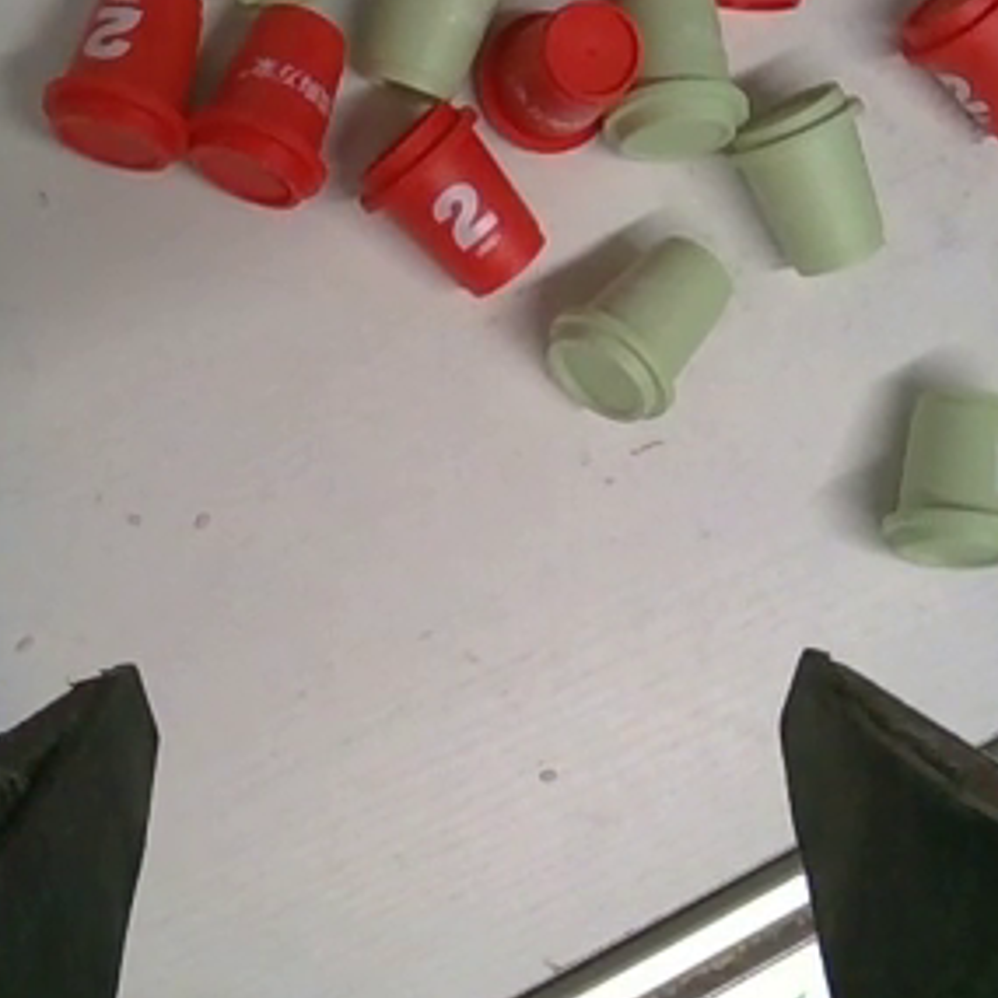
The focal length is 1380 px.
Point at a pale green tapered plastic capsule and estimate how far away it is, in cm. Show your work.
Pixel: (957, 520)
Edges: (955, 390), (955, 565)
Span in the image = 565 − 390 = 175 px
Physical span ≈ 4.7 cm
Distance = focal length × physical span ÷ span in the image = 1380 × 4.7 ÷ 175 = 37.1 cm
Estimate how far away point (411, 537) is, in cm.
36.5
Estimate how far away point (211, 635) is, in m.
0.357
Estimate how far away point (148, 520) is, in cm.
35.4
